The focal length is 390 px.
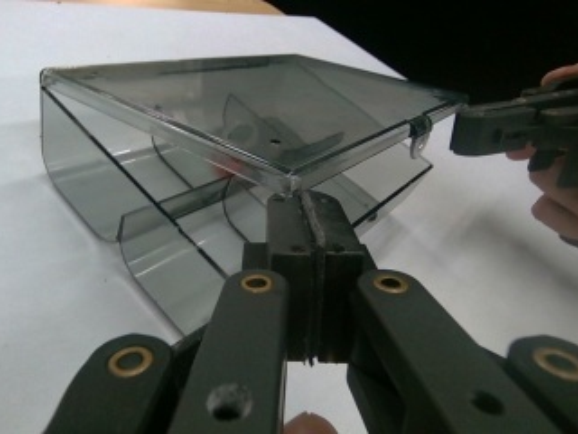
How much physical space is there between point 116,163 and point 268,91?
0.095 metres

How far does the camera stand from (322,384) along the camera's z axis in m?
0.162

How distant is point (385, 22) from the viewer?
996 millimetres

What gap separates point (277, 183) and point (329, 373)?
0.324 ft

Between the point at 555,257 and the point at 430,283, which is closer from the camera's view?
the point at 430,283

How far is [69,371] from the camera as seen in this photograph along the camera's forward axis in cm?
12.3

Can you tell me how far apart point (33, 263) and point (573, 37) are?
993 mm

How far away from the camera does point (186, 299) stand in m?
0.137

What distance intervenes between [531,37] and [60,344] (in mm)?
995

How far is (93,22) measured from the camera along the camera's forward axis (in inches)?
11.85

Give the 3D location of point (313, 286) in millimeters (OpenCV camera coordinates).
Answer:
(5, 15, 83)

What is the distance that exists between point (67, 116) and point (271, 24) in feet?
1.324

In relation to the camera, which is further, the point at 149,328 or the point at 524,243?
the point at 524,243

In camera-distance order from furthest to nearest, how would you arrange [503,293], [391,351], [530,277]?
[530,277]
[503,293]
[391,351]

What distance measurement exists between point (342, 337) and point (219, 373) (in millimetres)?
39

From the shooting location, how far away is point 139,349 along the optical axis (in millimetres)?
59

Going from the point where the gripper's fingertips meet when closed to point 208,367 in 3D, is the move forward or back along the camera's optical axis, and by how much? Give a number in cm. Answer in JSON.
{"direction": "back", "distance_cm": 5.8}

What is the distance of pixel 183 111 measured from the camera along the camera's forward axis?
0.506ft

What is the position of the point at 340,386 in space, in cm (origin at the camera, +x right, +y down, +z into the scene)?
(2.1, 7.0, 16.5)

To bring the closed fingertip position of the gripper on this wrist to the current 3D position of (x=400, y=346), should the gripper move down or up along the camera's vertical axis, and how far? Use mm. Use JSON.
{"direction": "down", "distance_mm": 17}

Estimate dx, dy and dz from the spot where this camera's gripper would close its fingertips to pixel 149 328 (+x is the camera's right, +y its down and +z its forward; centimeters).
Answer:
(-5.4, 4.0, 3.4)

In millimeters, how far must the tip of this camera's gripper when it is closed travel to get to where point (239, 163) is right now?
23

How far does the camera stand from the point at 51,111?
0.483ft

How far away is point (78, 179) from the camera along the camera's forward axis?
15.5 centimetres

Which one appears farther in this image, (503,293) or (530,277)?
(530,277)

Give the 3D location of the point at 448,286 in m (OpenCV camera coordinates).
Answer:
(0.098, 0.043, 0.249)

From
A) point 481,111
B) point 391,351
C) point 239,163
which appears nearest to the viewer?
point 391,351
